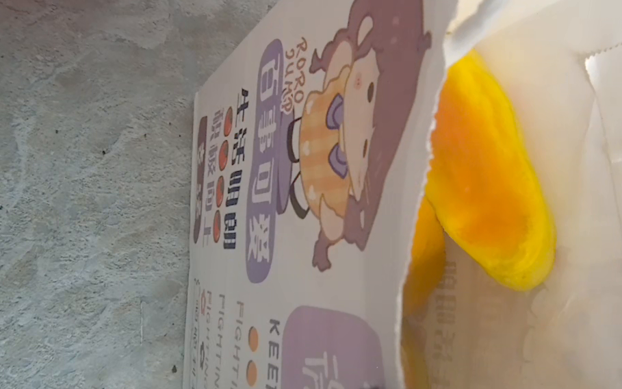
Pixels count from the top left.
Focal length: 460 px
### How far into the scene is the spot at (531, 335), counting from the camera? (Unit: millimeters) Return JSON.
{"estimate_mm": 210}

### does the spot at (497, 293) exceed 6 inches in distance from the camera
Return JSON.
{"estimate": true}

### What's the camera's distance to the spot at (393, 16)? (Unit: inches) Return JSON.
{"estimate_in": 3.8}

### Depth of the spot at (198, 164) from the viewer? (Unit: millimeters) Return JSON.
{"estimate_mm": 299}

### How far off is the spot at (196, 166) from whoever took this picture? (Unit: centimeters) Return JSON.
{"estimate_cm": 30.5}

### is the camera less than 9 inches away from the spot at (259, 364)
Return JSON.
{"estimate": true}

